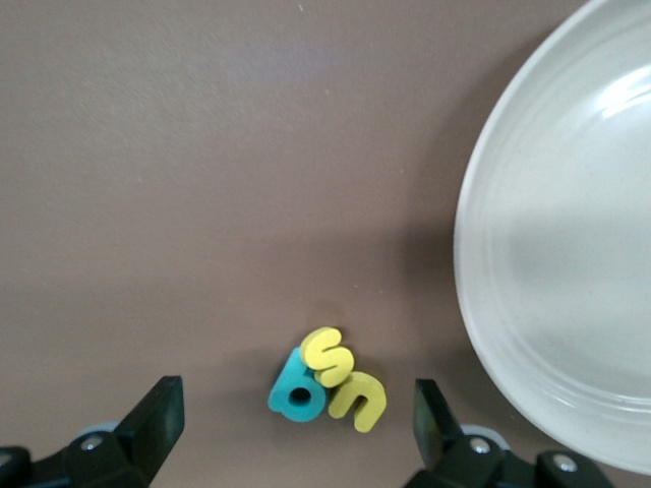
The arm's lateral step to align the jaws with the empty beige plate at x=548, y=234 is 10.4cm to the right.
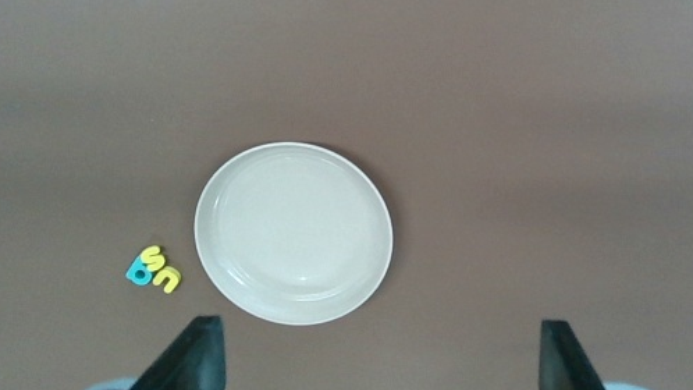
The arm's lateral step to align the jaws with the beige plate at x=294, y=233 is 11.8cm to the left.
